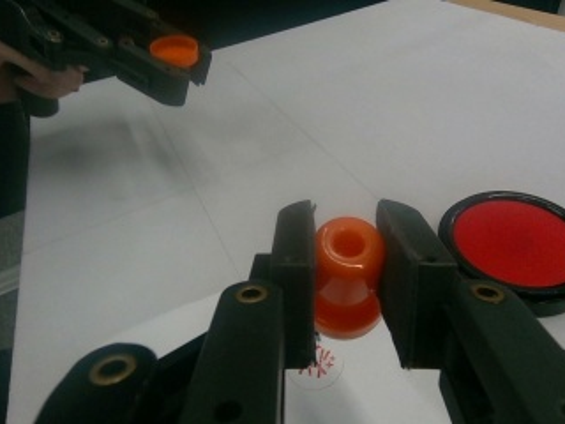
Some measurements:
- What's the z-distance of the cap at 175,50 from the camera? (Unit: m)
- 0.228 metres
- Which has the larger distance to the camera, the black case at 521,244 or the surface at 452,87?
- The surface at 452,87
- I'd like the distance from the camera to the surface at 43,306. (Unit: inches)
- 8.1 inches
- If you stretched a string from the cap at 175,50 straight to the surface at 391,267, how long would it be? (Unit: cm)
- 20.2 centimetres
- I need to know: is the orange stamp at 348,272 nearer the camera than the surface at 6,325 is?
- Yes
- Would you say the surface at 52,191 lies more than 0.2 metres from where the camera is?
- Yes
